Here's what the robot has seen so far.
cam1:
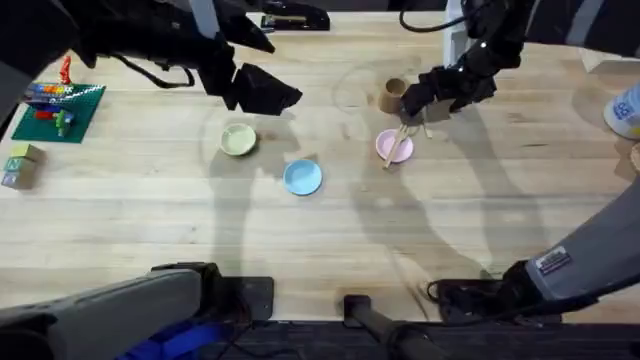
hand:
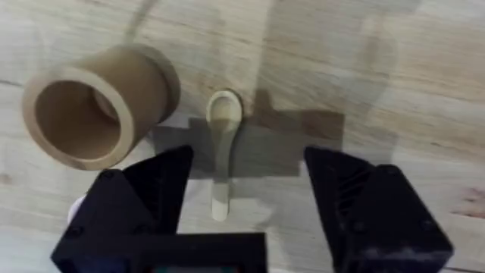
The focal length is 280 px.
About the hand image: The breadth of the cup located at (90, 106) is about 5.5 cm.
